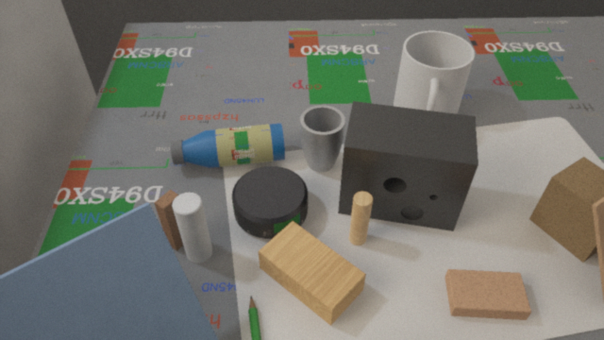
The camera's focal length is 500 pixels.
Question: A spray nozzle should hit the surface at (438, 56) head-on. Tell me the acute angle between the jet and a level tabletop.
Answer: roughly 0 degrees

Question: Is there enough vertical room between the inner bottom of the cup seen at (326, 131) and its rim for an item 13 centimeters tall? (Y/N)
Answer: N

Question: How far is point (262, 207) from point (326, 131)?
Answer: roughly 14 centimeters

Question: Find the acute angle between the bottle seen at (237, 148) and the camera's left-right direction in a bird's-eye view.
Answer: roughly 9 degrees

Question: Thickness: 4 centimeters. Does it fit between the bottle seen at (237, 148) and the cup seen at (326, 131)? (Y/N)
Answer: N

